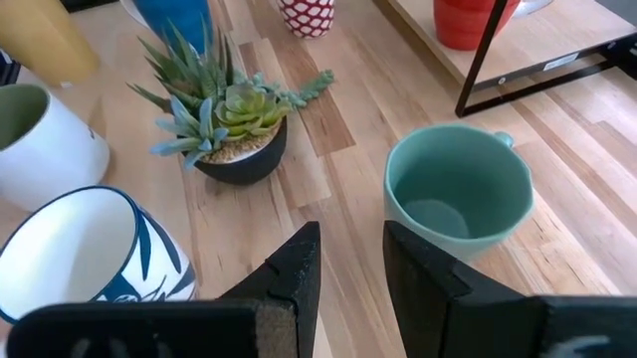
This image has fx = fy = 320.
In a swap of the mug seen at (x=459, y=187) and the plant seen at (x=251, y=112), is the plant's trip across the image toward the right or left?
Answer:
Right.
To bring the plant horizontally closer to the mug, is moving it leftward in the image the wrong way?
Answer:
Yes.
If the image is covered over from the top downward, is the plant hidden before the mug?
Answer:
Yes.
